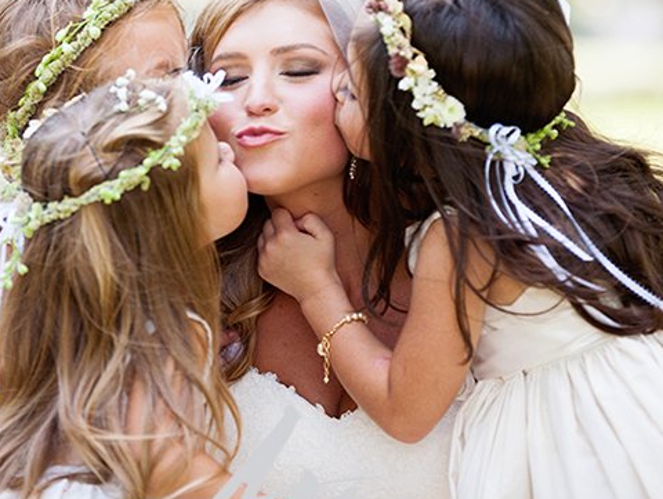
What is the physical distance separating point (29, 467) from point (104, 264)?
16.1 inches

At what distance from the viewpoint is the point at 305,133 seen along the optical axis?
2649 millimetres

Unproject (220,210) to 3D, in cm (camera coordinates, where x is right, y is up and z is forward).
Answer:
(-23, 8, 246)

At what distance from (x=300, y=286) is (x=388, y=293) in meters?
0.21

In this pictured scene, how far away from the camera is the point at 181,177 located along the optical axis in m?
2.36

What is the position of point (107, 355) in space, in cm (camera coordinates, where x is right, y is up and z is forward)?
(-44, -21, 234)

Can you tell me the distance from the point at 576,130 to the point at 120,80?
1.02 m

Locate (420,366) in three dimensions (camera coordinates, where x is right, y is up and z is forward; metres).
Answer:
(0.18, -0.23, 2.42)

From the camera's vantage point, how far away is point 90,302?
2.33 meters

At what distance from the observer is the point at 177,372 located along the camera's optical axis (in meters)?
2.34

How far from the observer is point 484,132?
244 cm

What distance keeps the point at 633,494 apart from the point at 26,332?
1.25 meters

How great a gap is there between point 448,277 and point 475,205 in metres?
0.16

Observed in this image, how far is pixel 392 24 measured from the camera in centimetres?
242

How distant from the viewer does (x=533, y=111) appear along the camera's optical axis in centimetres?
248

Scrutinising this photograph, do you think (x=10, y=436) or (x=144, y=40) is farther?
(x=144, y=40)

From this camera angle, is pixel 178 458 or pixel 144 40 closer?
pixel 178 458

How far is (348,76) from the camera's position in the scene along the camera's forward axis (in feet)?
8.60

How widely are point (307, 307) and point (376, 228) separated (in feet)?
0.90

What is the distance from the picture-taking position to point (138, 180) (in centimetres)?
230
